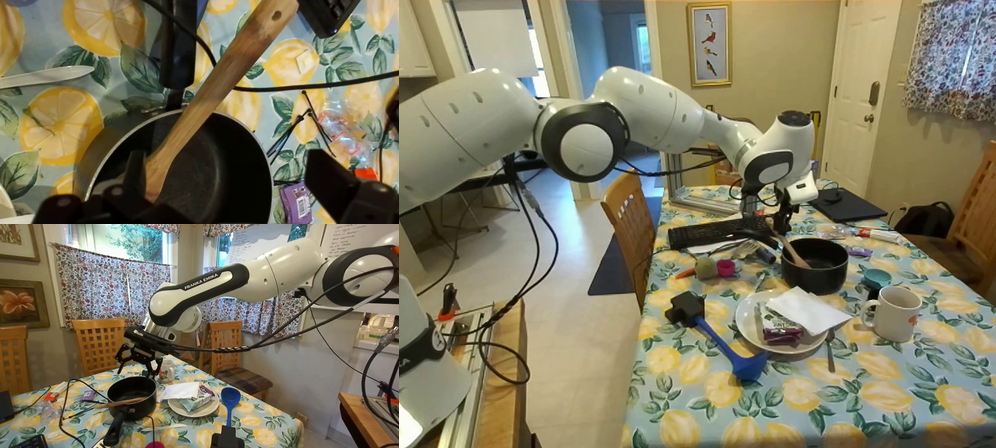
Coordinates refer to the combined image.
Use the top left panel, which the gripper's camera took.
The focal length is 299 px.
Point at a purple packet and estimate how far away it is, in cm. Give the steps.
Pixel: (296, 203)
Opposite edges: (283, 208), (310, 201)
Size in the image = sqrt((310 - 283)**2 + (208 - 201)**2) = 28 px
Real size ~ 4.0 cm
Depth = focal length * real size / size in the image = 299 * 4.0 / 28 = 42.7 cm
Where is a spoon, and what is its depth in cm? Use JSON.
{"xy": [218, 84], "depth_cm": 22.5}
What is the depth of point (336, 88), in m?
0.43
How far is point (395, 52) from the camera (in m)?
0.47
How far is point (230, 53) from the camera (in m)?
0.21
